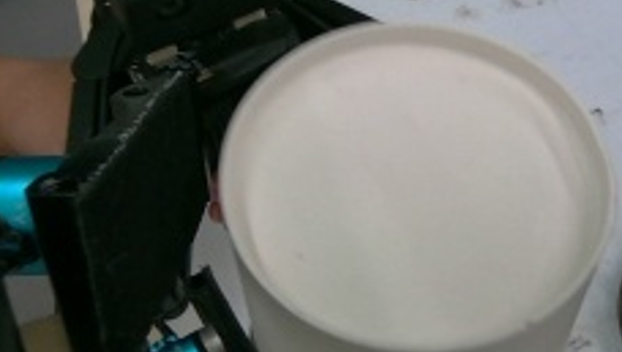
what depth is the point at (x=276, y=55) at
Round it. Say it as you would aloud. Seventeen centimetres.
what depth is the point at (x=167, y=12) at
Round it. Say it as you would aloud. Sixteen centimetres.
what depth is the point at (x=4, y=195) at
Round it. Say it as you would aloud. Nine centimetres.
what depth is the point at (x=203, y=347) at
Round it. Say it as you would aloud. Thirteen centimetres.
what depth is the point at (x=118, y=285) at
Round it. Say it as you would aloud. Eight centimetres.
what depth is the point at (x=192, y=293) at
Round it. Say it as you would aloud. Fourteen centimetres.
